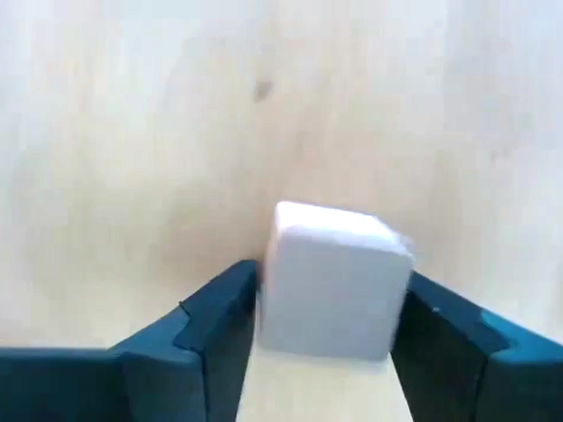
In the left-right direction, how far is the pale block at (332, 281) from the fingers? 0.2 centimeters right.
